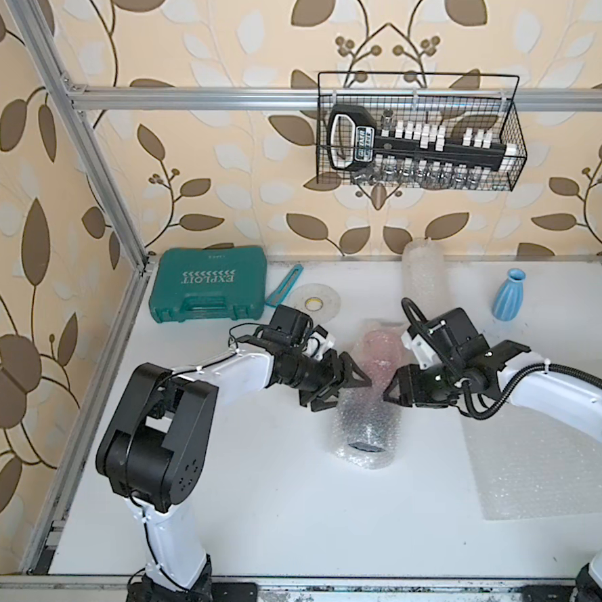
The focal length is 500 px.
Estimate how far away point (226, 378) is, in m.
0.59
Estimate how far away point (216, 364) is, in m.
0.61
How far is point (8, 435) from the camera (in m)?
0.81
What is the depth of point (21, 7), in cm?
80.4
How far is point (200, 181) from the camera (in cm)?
109.5
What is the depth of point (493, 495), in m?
0.86
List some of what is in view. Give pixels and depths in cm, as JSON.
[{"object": "green plastic tool case", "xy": [229, 280], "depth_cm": 111.9}, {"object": "black socket bit holder", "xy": [356, 139], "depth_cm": 85.8}]
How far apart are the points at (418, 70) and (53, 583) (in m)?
1.06
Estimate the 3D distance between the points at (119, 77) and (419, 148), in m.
0.57
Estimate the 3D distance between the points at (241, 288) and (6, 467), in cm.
53.8
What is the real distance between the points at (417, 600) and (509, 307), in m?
0.59
